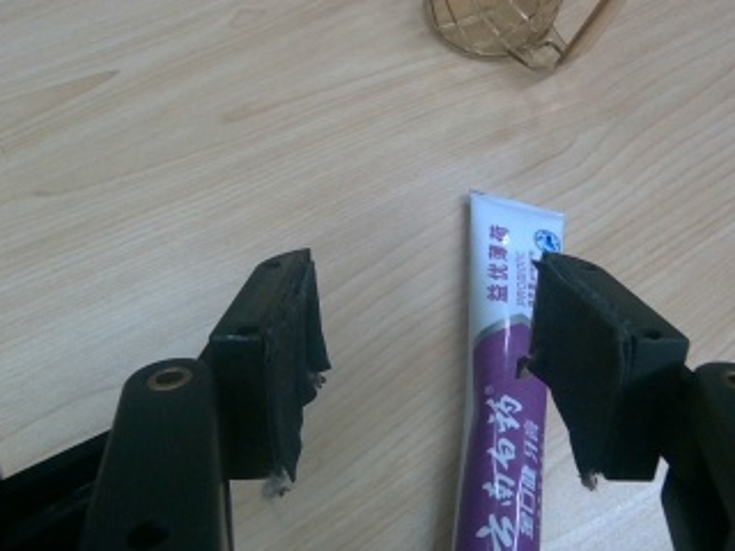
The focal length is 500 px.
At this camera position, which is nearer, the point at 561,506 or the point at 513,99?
the point at 561,506

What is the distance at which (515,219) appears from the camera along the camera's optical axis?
0.720ft

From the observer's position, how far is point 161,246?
0.22m

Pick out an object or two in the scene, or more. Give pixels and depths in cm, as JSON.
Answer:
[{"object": "toothpaste tube", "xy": [501, 379], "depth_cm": 18.0}]

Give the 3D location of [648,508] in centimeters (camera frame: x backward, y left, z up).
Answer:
(-18.7, -10.8, -8.9)

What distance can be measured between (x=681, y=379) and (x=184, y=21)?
11.34 inches

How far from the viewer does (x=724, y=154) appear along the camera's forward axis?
0.25m

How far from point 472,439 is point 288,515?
7.3 cm

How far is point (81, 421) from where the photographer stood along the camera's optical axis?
19.3 cm

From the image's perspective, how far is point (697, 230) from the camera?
23.4 centimetres

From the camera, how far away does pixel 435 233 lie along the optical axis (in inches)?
8.97

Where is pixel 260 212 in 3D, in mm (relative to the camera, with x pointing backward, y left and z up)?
(-229, 49, 29)

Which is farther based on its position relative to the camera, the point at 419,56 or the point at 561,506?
the point at 419,56

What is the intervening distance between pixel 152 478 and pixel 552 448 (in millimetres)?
176

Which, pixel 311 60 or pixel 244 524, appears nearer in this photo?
pixel 244 524

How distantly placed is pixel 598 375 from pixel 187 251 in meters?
0.18

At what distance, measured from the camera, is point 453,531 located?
0.599ft

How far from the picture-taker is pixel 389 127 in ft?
0.82
